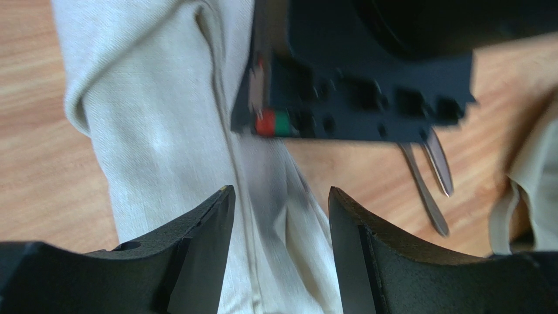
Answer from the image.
Query: is the cloth near (x=170, y=131) more distant from the lens than pixel (x=292, y=20)
Result: Yes
Query: is pixel (x=133, y=52) more distant from the lens than pixel (x=438, y=148)
Result: No
Query: is pixel (x=198, y=22) more distant from the lens than pixel (x=326, y=145)
Result: No
